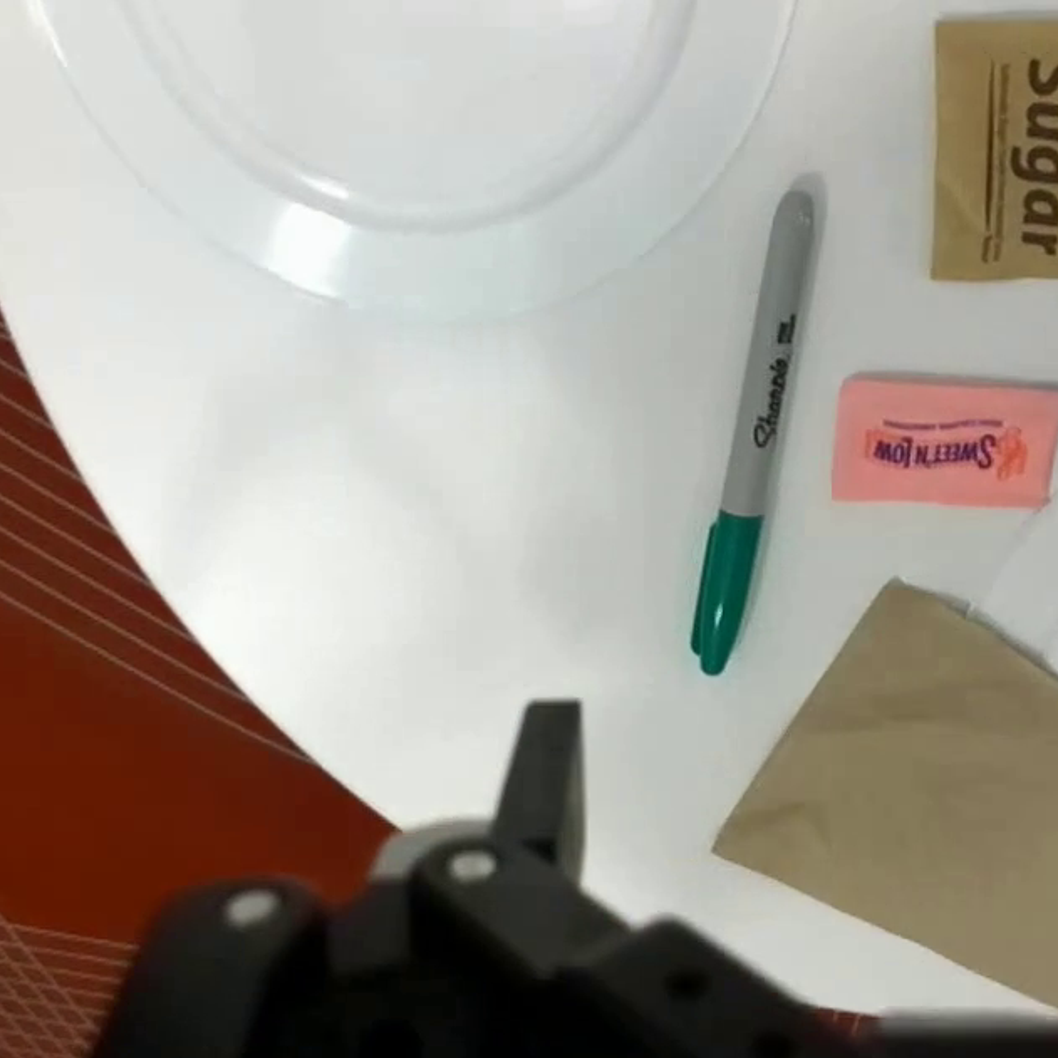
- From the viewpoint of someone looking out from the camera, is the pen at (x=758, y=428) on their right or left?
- right
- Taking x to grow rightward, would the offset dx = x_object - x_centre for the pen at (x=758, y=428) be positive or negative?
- positive
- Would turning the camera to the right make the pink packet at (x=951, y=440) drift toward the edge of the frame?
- no
